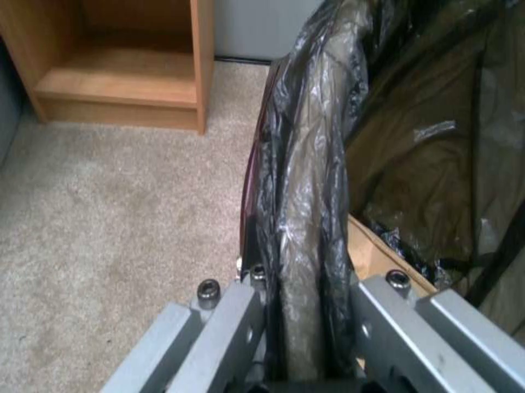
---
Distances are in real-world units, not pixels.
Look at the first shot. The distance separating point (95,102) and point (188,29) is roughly 340 mm.
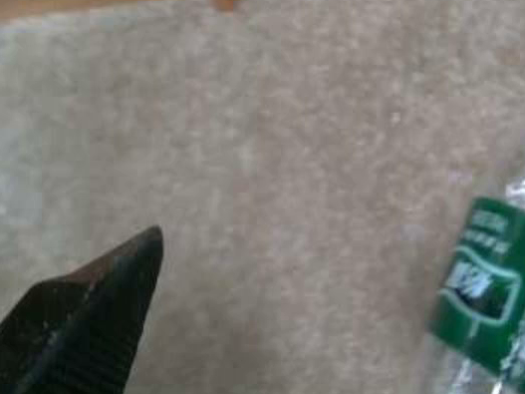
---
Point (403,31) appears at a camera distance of 295 mm.
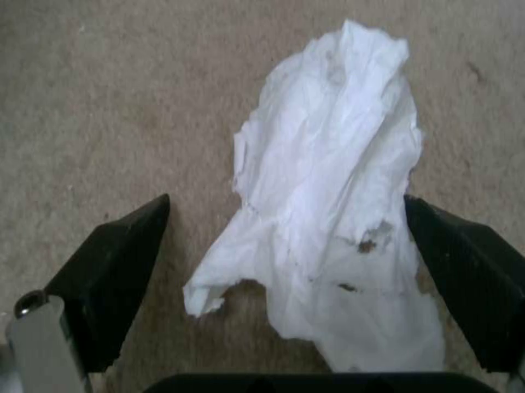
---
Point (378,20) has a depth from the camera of 153 mm.
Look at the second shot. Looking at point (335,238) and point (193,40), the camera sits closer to point (335,238).
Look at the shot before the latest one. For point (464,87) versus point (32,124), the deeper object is point (32,124).
